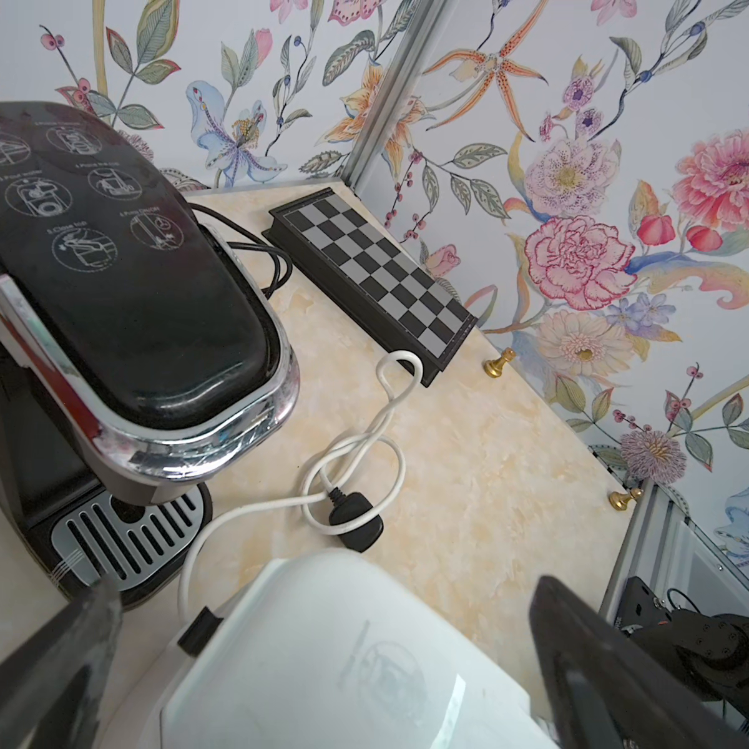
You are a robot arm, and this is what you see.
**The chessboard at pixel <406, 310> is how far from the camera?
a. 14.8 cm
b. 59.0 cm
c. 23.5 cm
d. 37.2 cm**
b

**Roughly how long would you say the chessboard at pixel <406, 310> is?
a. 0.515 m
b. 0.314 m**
b

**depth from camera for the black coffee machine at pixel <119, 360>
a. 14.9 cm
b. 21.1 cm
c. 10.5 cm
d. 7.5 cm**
a

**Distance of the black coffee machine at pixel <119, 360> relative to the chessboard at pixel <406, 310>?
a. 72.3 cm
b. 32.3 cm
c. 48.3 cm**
c

